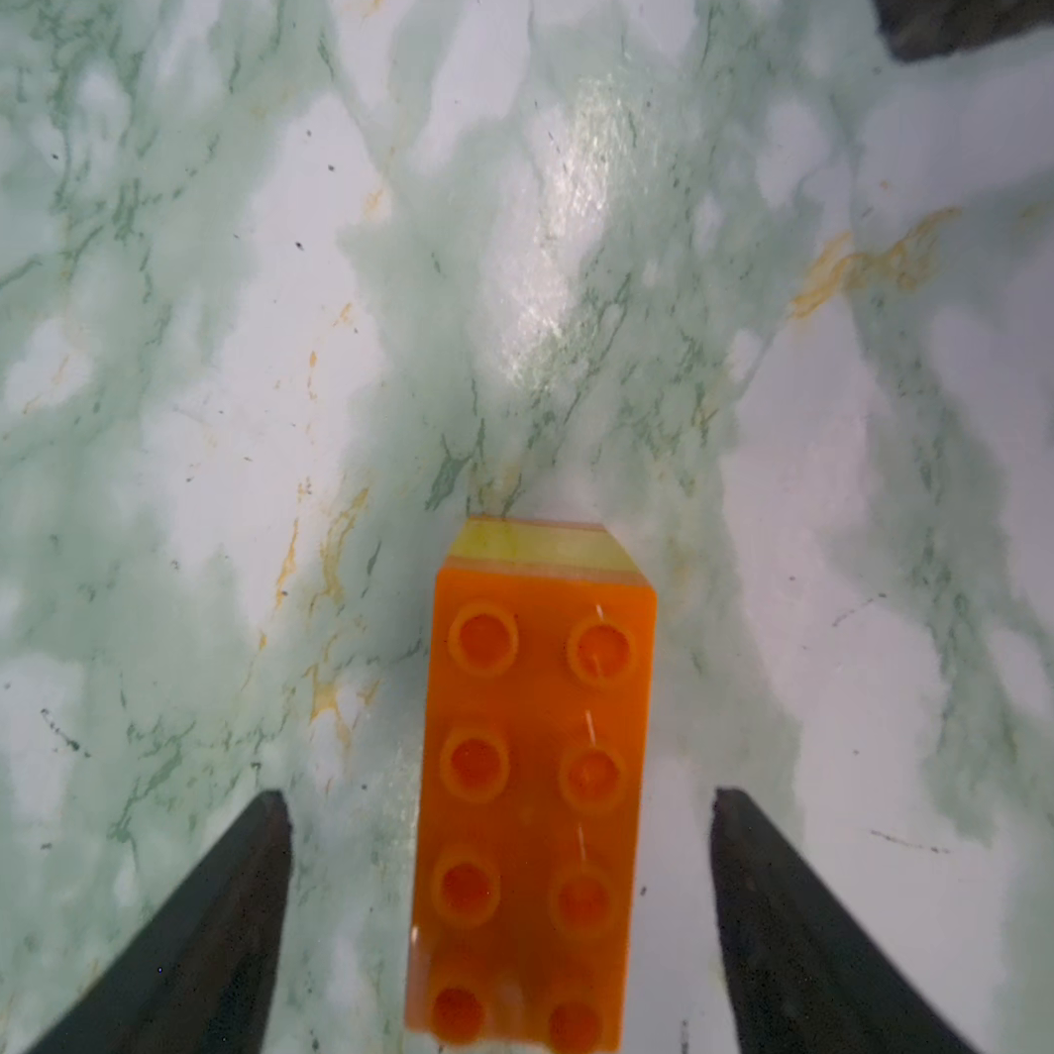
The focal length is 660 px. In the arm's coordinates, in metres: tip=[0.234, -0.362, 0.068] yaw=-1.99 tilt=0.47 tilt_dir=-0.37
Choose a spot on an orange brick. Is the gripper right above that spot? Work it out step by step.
Orange brick: at (544, 595)
Going straight down, the gripper lands at: (486, 826)
Offset right in the image ~ 0.009 m
Offset up in the image ~ 0.032 m
Image right, in the arm's axes = (cos(yaw), sin(yaw)) = (cos(-1.99), sin(-1.99)) = (-0.407, -0.913)
Image up, in the arm's axes = (-sin(yaw), cos(yaw)) = (0.913, -0.407)
Move = offset right * image right + offset up * image up = 0.009 * (-0.407, -0.913) + 0.032 * (0.913, -0.407) = (0.026, -0.021) m
New position = tip + move = (0.234, -0.362) + (0.026, -0.021) = (0.260, -0.383) m
Distance to move = sqrt(0.026**2 + (-0.021)**2) = 0.033 m
Lined up (within 0.02 m)? 0.033 >= 0.02, so no
